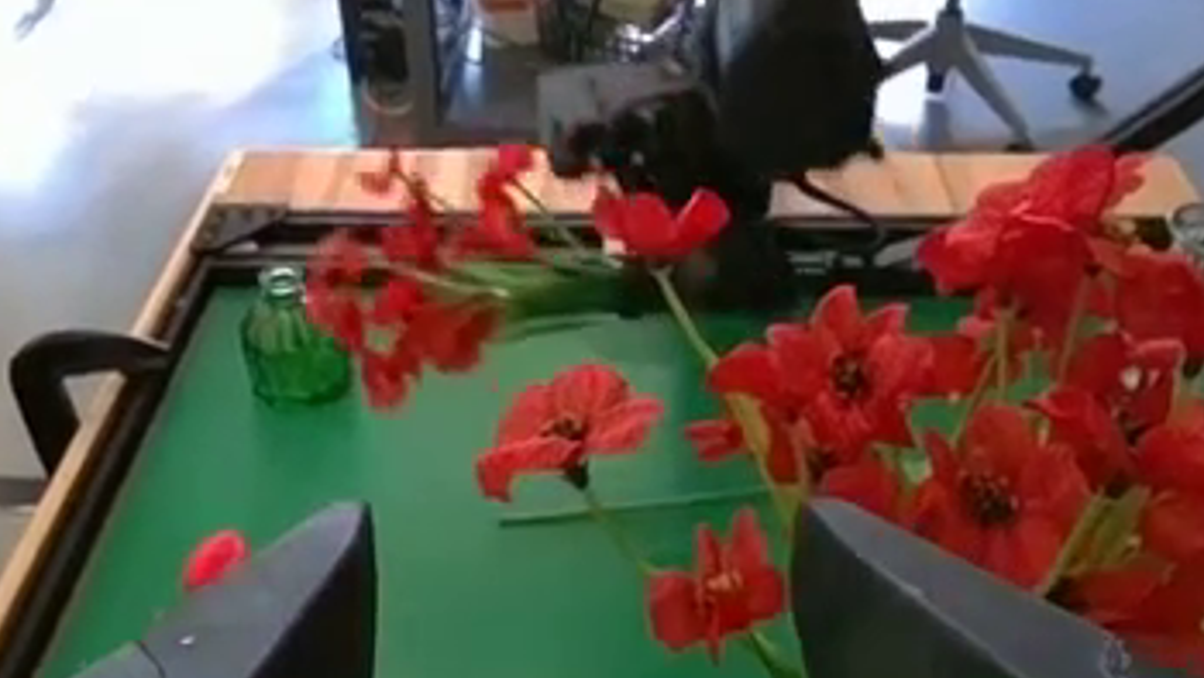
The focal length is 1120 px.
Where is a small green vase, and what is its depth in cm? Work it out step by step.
Position in the image: (290, 352)
Edge pixels: (295, 270), (295, 404)
Apparent size = 404 − 270 = 134 px
Real size ≈ 8.4 cm
Depth = focal length × real size ÷ apparent size = 1120 × 8.4 ÷ 134 = 70.2 cm
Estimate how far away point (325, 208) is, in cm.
85.5
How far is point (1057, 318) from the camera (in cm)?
20.3
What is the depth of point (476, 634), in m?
0.567
